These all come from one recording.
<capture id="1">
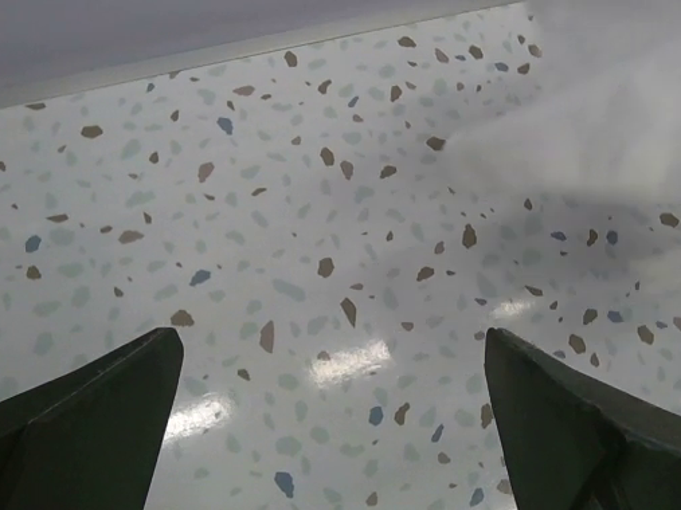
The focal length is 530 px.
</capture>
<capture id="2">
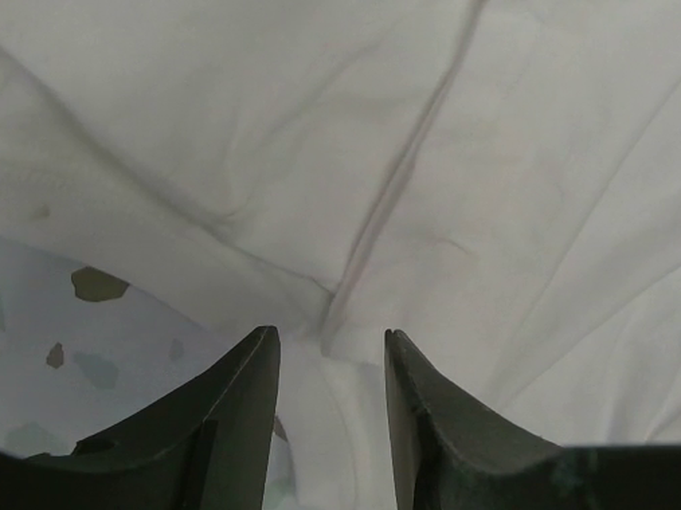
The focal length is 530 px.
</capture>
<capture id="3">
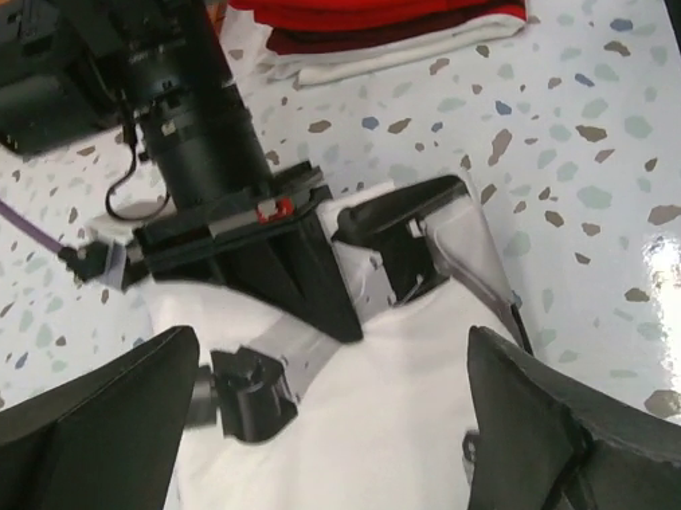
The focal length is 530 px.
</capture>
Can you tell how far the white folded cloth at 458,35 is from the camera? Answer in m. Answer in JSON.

{"estimate_m": 0.413}

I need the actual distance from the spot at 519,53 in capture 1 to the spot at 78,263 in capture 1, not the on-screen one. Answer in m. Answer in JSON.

{"estimate_m": 0.499}

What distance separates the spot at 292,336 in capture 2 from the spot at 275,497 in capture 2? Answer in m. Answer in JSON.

{"estimate_m": 0.073}

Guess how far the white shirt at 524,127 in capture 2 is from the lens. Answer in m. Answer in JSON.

{"estimate_m": 0.178}

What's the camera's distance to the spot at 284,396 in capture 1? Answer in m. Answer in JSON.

{"estimate_m": 0.434}

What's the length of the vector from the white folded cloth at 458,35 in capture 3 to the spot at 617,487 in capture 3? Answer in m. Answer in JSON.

{"estimate_m": 0.407}

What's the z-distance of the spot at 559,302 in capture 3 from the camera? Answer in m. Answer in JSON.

{"estimate_m": 0.305}

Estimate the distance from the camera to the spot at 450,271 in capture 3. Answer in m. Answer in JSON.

{"estimate_m": 0.267}

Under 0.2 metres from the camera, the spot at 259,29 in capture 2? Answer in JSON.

{"estimate": true}

